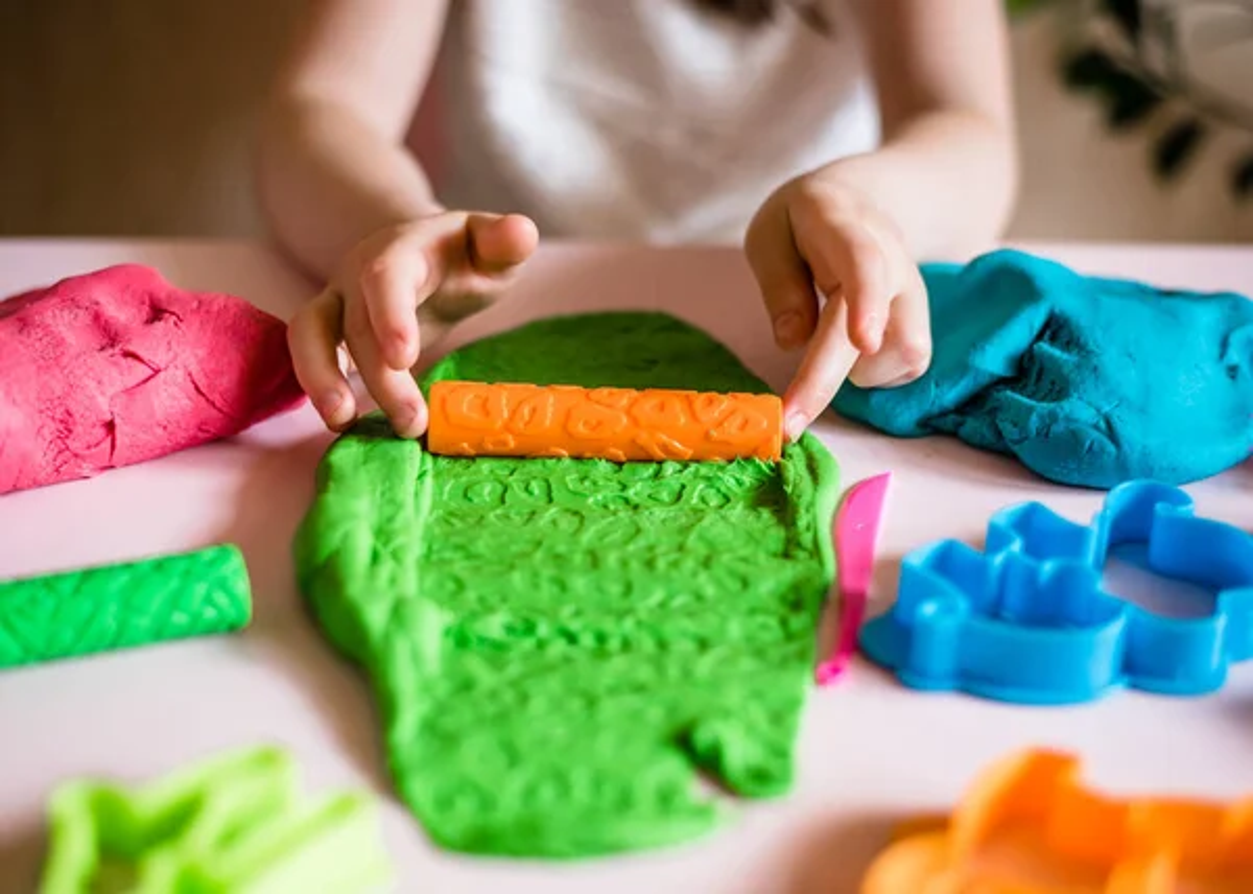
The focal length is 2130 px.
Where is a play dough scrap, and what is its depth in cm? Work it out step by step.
Location: (577, 606)
Edges: (297, 560), (811, 644)
Size in pixels = √((811 - 297)² + (644 - 560)²) = 521 px
Real size ≈ 12.0 cm
Distance from the camera = focal length × real size / size in pixels = 2130 × 12.0 / 521 = 49.1 cm
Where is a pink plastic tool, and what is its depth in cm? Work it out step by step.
Location: (855, 565)
Edges: (830, 681), (869, 479)
Size in pixels = √((869 - 830)² + (681 - 479)²) = 206 px
Real size ≈ 5.1 cm
Distance from the camera = focal length × real size / size in pixels = 2130 × 5.1 / 206 = 52.7 cm
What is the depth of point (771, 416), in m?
0.560
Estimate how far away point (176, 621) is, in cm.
48.7
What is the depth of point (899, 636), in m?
0.492
